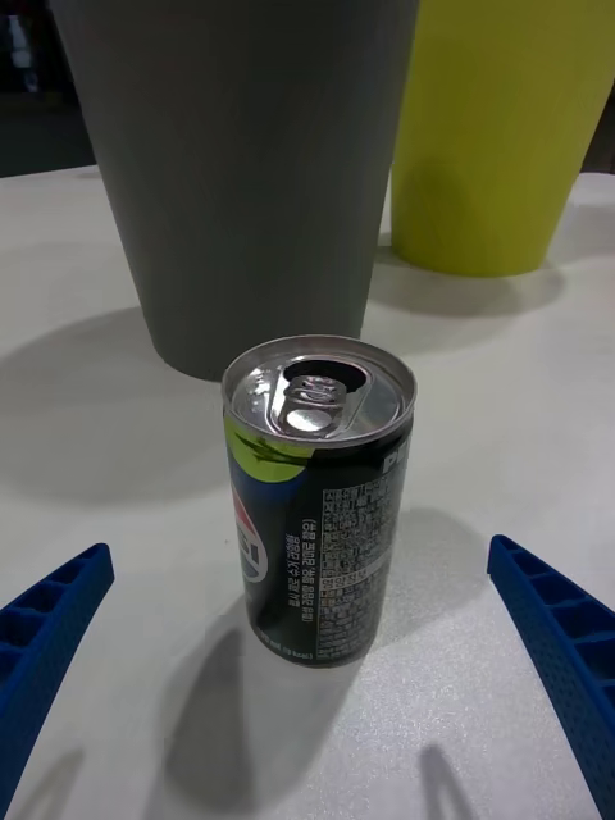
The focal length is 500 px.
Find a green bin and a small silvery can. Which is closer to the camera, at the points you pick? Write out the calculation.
Green bin: at (500, 128), depth ≈ 38.8 cm
Small silvery can: at (319, 501), depth ≈ 12.7 cm
Compare the depths: 12.7 < 38.8
Closer to the camera: small silvery can
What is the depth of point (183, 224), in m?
0.264
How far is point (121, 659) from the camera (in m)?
0.181
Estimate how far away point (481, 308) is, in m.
0.418
